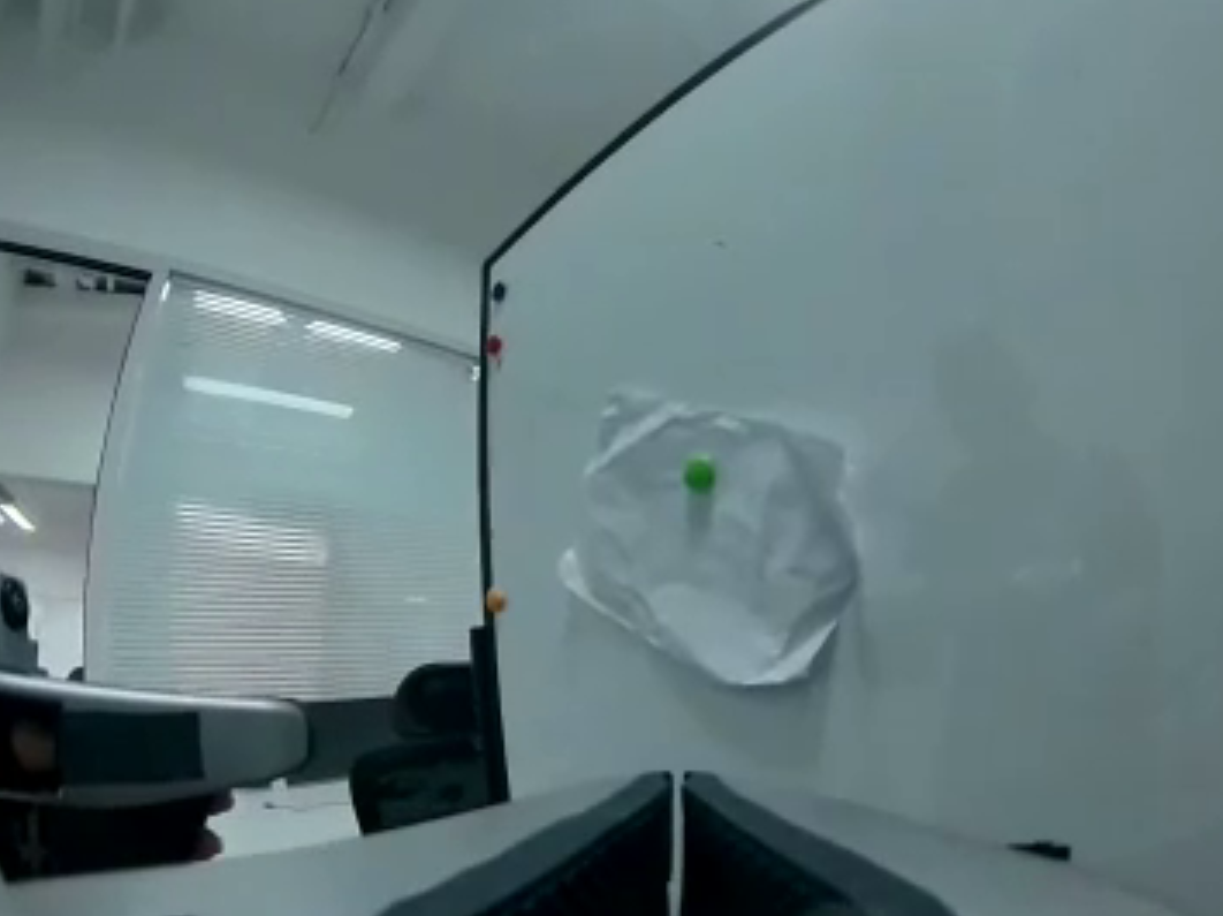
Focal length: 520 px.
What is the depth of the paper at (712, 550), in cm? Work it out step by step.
Physical size ≈ 21.4 cm
Opposite edges: (678, 657), (758, 414)
Size in the image = √((758 - 678)² + (657 - 414)²) = 256 px
Depth = focal length · physical size / size in the image = 520 · 21.4 / 256 = 43.5 cm
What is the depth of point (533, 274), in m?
0.674
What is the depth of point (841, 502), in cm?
36.1
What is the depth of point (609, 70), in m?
2.079
